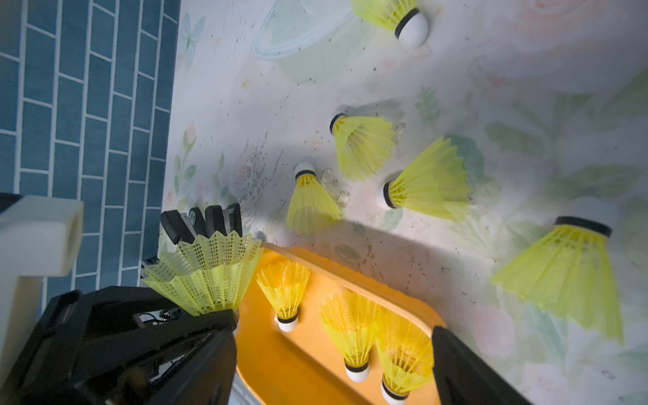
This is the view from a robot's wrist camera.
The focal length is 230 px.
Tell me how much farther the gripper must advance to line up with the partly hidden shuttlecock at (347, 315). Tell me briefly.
I'd say 98 mm.

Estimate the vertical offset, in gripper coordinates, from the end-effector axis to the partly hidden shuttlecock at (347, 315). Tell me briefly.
It's 104 mm down in the gripper's frame.

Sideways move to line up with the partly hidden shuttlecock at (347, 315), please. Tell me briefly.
It comes to 21 mm right.

